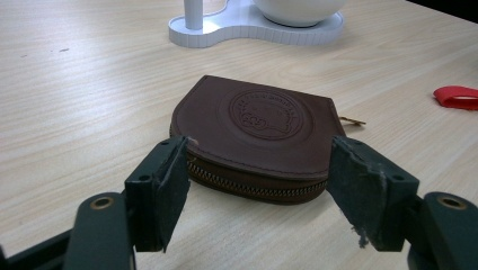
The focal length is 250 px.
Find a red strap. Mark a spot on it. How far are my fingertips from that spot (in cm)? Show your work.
Where the fingertips would meet: pixel (259, 151), depth ≈ 11.4 cm
Red strap: pixel (456, 97), depth ≈ 22.6 cm
Forward = object depth - fingertip depth = 22.6 - 11.4 = 11.2 cm
Right of the fingertips ≈ 19.3 cm
Down from the fingertips ≈ -4.3 cm
Total distance = √(forward² + right² + down²) = √(11.2² + 19.3² + (-4.3)²) = 22.7 cm
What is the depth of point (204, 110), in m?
0.16
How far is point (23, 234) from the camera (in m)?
0.12
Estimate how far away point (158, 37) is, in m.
0.28
